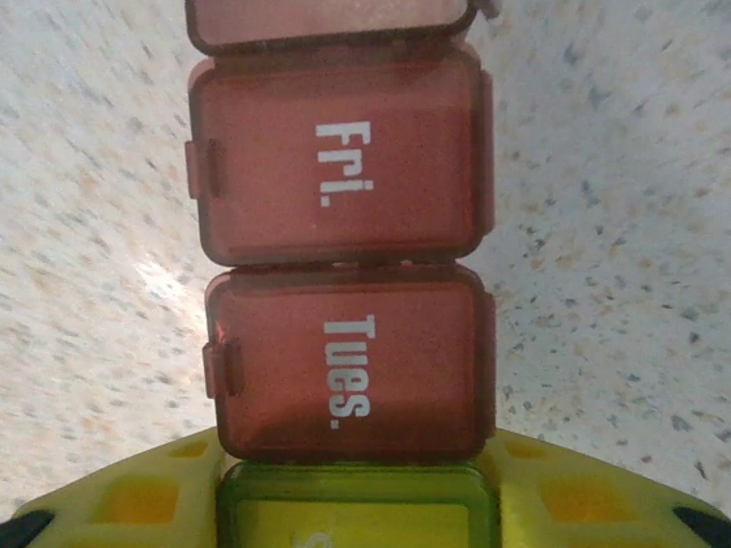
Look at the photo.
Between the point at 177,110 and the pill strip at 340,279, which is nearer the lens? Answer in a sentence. The pill strip at 340,279 is closest.
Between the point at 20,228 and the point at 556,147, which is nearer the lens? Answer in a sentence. The point at 556,147 is closest.
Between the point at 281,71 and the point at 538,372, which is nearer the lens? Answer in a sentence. The point at 281,71 is closest.
